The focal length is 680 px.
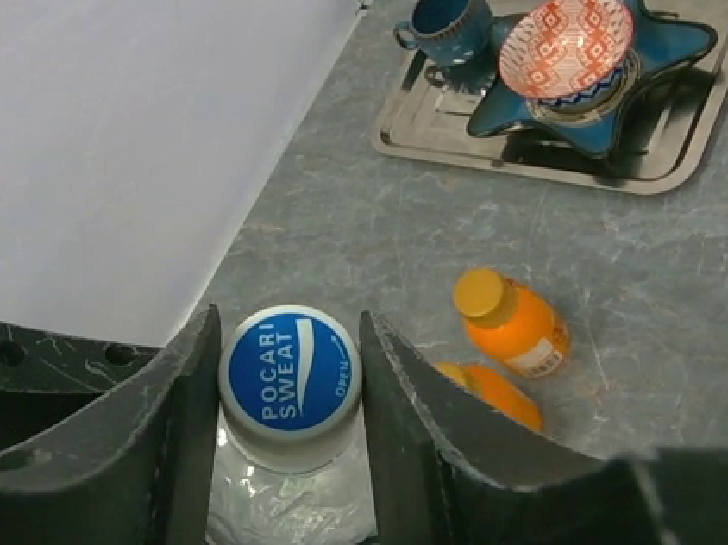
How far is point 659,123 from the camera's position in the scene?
606 millimetres

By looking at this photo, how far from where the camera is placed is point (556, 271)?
603mm

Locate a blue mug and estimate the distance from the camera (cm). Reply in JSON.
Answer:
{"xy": [449, 19], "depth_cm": 75.2}

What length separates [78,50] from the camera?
2.327 ft

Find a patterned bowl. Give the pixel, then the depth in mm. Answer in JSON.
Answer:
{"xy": [564, 43], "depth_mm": 657}

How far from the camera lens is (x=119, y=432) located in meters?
0.083

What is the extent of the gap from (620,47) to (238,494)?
57.3 centimetres

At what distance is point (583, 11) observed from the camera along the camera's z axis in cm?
63.5

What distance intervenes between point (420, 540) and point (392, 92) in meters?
0.755

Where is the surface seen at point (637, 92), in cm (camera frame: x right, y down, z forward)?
(23.4, -15.6, 59.5)

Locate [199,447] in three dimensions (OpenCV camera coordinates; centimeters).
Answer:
(-2.7, 2.9, 11.1)

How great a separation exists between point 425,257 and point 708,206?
9.81 inches

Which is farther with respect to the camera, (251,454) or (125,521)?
(251,454)

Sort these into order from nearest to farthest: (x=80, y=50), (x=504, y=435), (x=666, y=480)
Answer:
(x=666, y=480) → (x=504, y=435) → (x=80, y=50)

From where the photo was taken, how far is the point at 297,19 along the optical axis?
2.989ft

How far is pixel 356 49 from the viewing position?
34.61 inches

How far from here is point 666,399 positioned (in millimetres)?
518

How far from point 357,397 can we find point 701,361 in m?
0.454

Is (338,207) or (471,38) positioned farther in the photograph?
(338,207)
